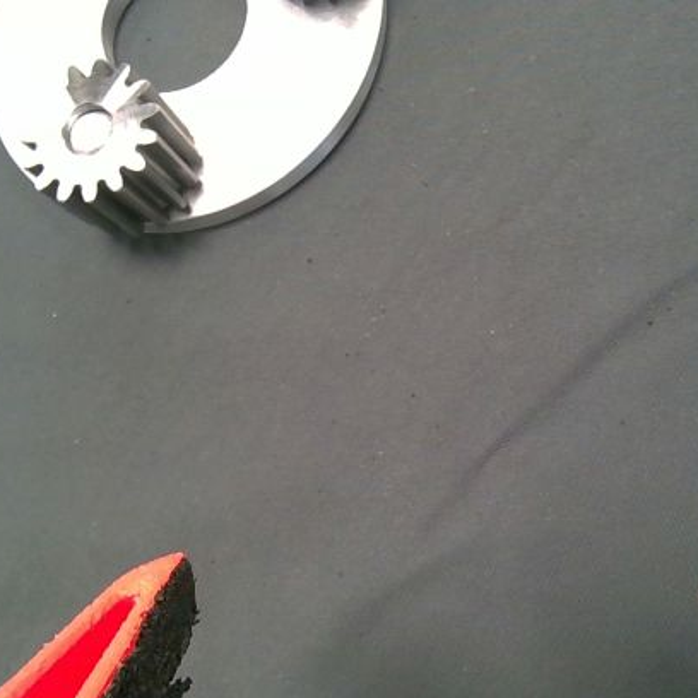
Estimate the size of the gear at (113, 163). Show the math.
Real size ≈ 3.7 cm
Opposite edges: (88, 208), (155, 92)
Apparent size = √((155 − 88)² + (208 − 92)²) = 134 px
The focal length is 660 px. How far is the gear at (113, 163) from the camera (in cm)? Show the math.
Distance = focal length × real size ÷ apparent size = 660 × 3.7 ÷ 134 = 18.2 cm
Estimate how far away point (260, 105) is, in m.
0.20
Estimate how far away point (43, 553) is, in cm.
19.5
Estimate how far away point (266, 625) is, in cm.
18.5
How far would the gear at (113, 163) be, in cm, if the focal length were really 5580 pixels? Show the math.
Distance = focal length × real size ÷ apparent size = 5580 × 3.7 ÷ 134 = 154.1 cm
